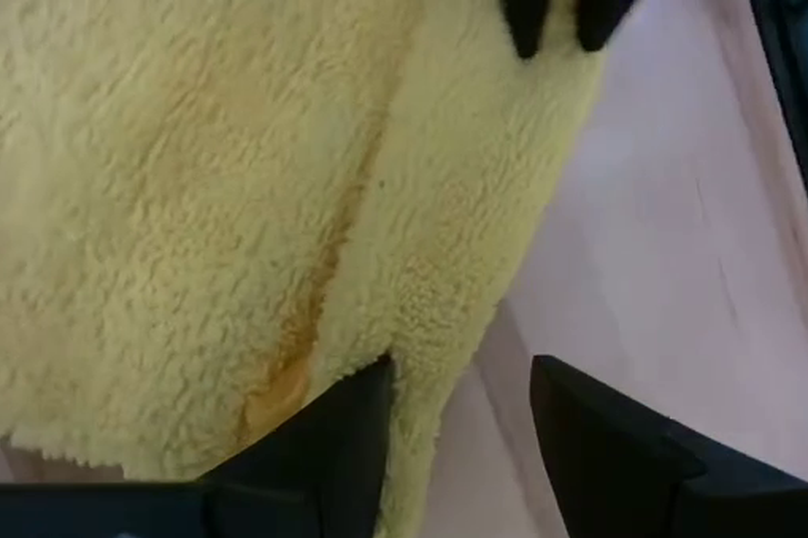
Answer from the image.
Q: in the gripper's frame, how should the end effector translate to align with the yellow towel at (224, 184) (metres)? -> left by 0.045, up by 0.041
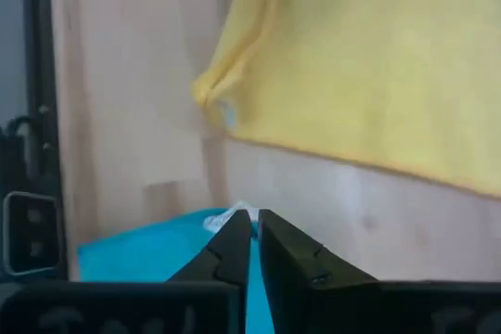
Q: in the gripper's frame, how should the end effector translate to align with the yellow towel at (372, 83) (metres)? -> right by 0.103, up by 0.037
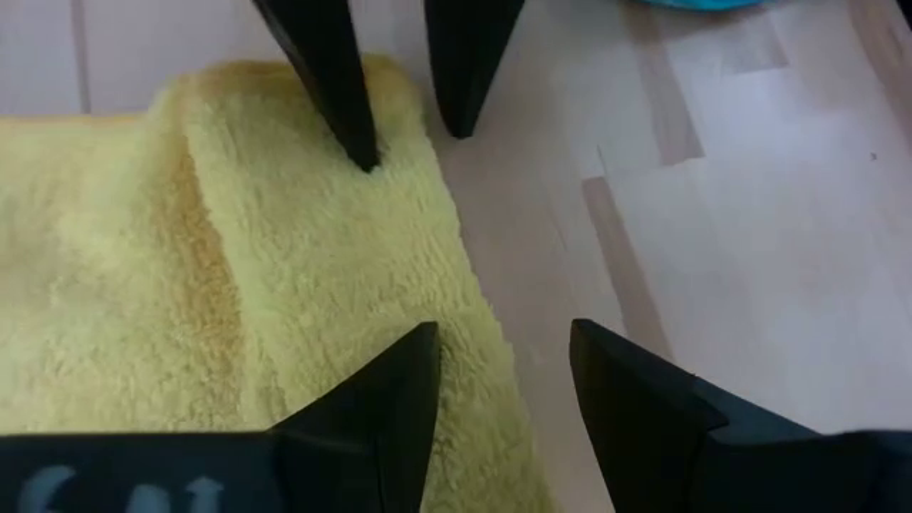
Q: in the gripper's frame, how should the end effector translate to align with the yellow towel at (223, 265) (metres)? -> left by 0.071, up by 0.014
